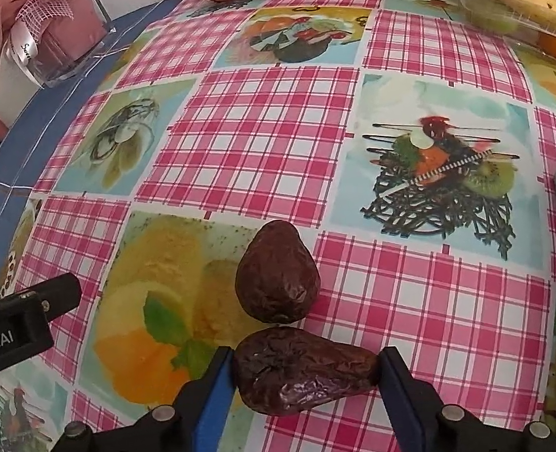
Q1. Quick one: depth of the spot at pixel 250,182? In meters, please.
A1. 0.17m

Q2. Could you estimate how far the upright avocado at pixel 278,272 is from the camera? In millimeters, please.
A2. 117mm

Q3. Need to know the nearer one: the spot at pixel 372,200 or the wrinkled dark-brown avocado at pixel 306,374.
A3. the wrinkled dark-brown avocado at pixel 306,374

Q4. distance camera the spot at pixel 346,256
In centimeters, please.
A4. 14cm

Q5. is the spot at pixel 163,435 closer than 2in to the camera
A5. no

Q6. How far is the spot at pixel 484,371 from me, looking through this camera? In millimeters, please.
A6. 102mm

